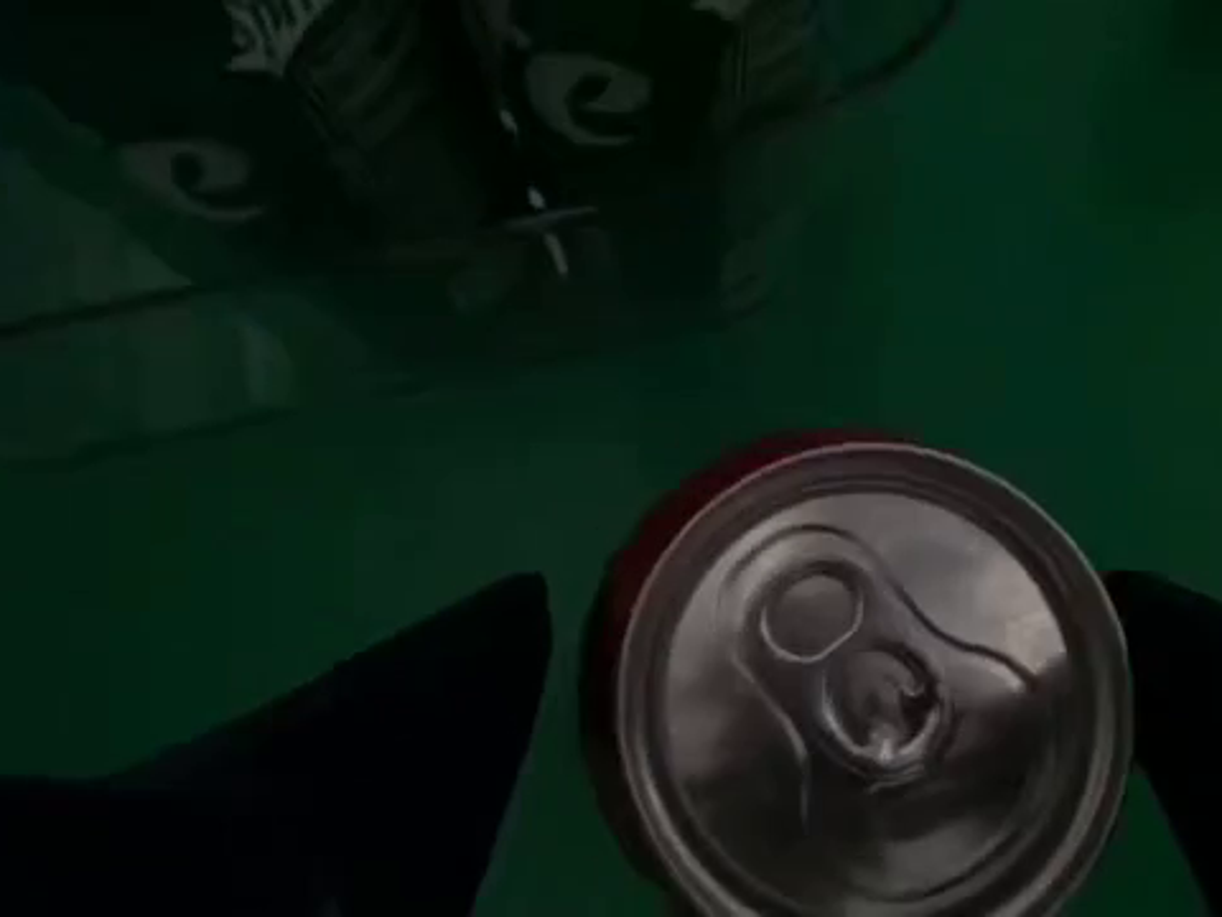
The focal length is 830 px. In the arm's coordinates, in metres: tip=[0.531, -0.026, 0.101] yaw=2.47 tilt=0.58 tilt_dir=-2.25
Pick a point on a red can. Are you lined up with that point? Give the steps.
Red can: pixel (859, 711)
Going straight down, the gripper lands at: (805, 602)
Offset right in the picture ~ 0.004 m
Offset up in the picture ~ -0.013 m
Picture right, in the arm's axes = (cos(yaw), sin(yaw)) = (cos(2.47), sin(2.47)) = (-0.783, 0.622)
Picture up, in the arm's axes = (-sin(yaw), cos(yaw)) = (-0.622, -0.783)
Move = offset right * picture right + offset up * picture up = 0.004 * (-0.783, 0.622) + (-0.013) * (-0.622, -0.783) = (0.005, 0.013) m
Target = tip + move = (0.531, -0.026) + (0.005, 0.013) = (0.536, -0.013) m
Length of the move = sqrt(0.005**2 + 0.013**2) = 0.014 m
Lined up (within 0.02 m)? 0.014 < 0.02, so yes
